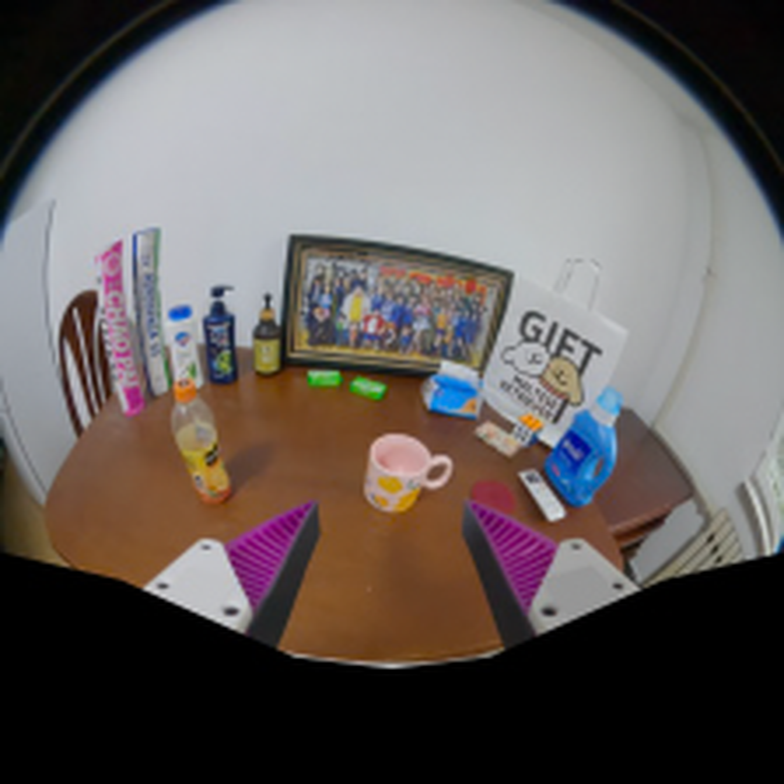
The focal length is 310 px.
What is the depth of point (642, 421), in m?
1.070
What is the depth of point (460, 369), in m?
0.720
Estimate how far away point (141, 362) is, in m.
0.524
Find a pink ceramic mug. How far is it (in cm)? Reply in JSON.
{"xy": [386, 484], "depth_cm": 44.2}
